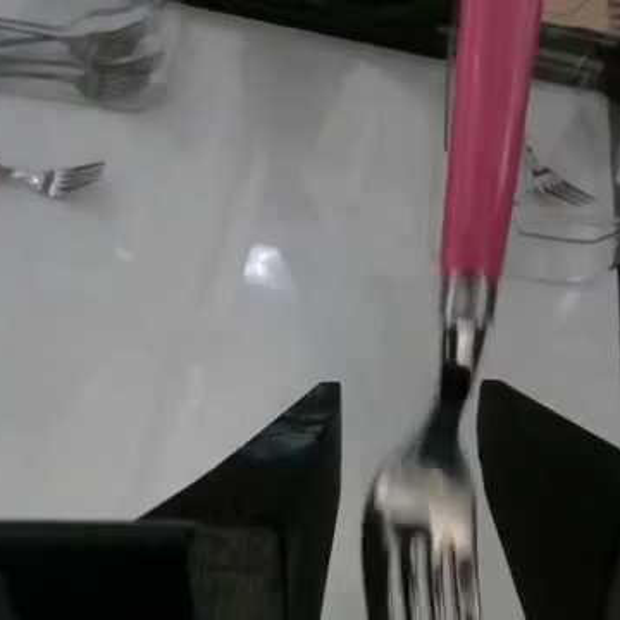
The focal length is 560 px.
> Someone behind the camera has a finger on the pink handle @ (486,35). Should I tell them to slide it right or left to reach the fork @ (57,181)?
Left
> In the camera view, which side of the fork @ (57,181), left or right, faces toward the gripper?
Right
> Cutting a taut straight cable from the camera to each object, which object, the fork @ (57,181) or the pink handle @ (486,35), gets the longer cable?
The fork
